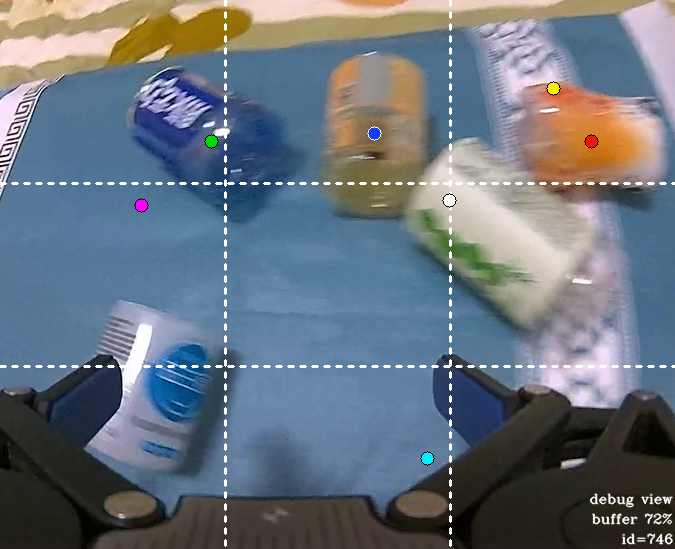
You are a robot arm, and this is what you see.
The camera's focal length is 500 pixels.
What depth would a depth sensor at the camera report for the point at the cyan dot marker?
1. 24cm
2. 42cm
1.
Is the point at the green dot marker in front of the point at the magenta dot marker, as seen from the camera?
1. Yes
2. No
1.
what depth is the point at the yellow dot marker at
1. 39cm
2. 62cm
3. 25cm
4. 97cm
3.
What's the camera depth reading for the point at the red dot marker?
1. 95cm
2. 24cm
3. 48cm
2.
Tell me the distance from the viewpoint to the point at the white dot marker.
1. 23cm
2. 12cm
1.
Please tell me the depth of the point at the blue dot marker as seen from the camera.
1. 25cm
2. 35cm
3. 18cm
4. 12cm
1.
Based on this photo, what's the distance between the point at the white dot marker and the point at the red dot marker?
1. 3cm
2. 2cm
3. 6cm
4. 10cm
4.
